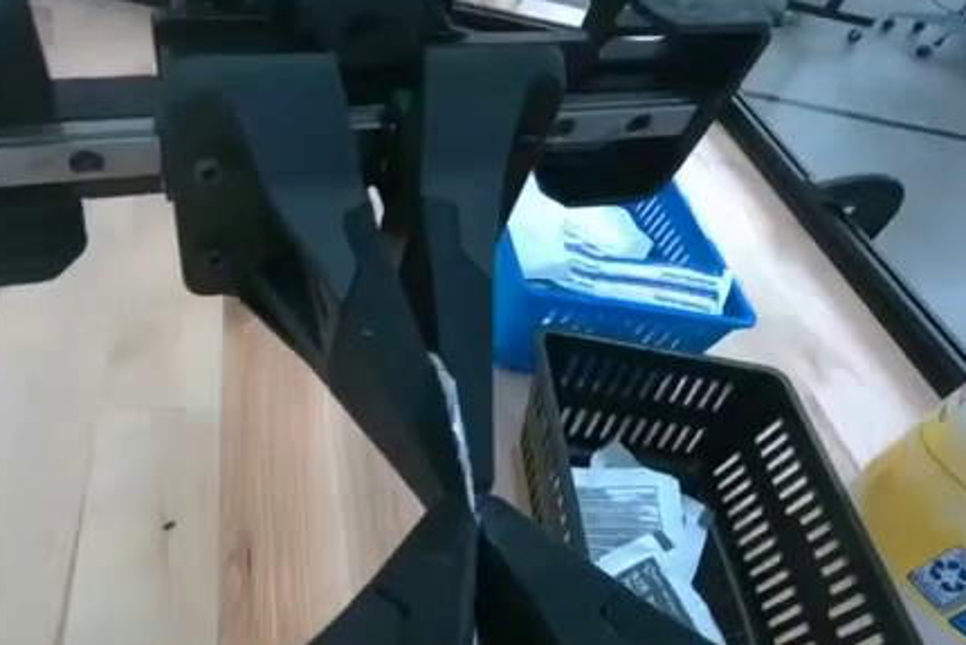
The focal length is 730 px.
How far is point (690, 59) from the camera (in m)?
0.158
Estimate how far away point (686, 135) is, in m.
0.172
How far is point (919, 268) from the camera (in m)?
2.543
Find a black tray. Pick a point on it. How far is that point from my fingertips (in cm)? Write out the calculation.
Where the fingertips would meet: at (476, 523), depth ≈ 10.9 cm
Black tray: at (704, 414), depth ≈ 30.2 cm
Forward = object depth - fingertip depth = 30.2 - 10.9 = 19.3 cm
Right of the fingertips ≈ 11.3 cm
Down from the fingertips ≈ -1.2 cm
Total distance = sqrt(forward^2 + right^2 + down^2) = sqrt(19.3^2 + 11.3^2 + (-1.2)^2) = 22.4 cm
